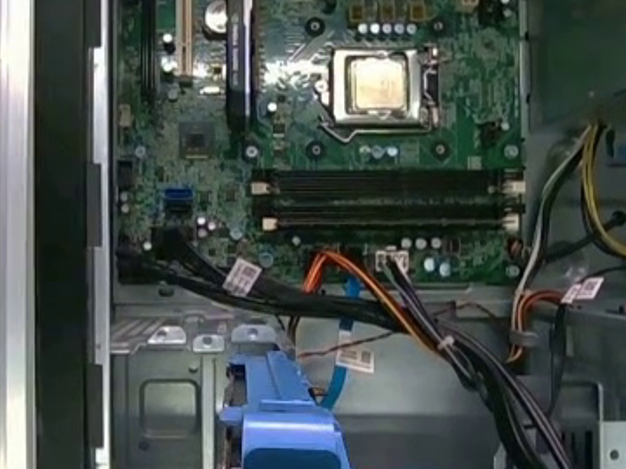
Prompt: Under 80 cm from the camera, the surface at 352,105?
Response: Yes

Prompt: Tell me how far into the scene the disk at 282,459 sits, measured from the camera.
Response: Roughly 12.4 cm from the viewpoint.

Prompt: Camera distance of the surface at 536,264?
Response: Somewhere near 43.0 cm.

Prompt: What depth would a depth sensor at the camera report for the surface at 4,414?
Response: Roughly 40.9 cm from the viewpoint.

